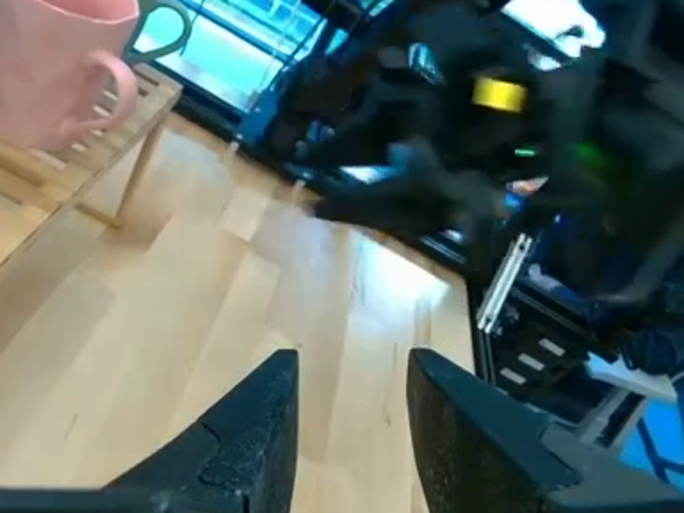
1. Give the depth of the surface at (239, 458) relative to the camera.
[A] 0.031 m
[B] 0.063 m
B
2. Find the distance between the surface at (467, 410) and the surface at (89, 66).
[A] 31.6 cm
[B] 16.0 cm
A
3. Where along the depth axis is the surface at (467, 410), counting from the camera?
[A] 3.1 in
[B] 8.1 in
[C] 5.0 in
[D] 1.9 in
A
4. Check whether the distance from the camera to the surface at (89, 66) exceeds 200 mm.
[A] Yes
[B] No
A
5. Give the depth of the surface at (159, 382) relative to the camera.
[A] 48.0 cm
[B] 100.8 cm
A
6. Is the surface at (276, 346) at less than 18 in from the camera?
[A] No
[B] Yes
A
